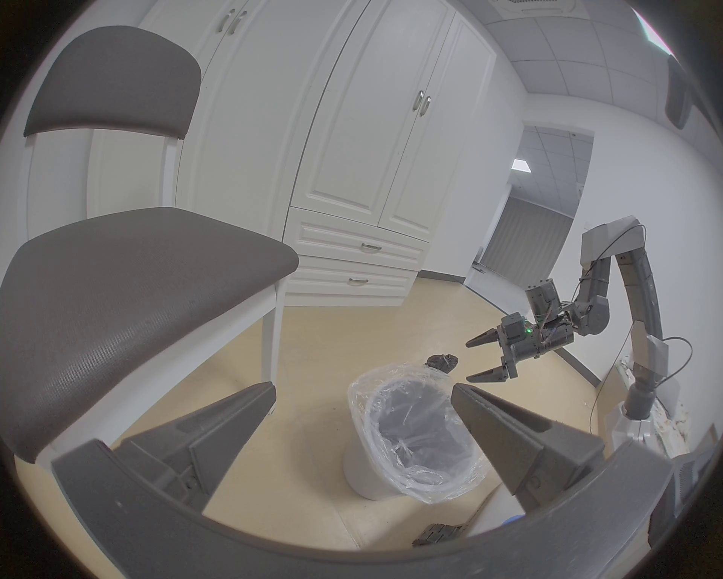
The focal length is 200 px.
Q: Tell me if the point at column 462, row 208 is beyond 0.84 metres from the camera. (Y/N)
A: Y
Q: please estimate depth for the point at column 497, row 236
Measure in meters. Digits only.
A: 4.99
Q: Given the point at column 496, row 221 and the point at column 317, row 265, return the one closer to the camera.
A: point at column 317, row 265
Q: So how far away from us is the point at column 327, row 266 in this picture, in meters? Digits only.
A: 0.86
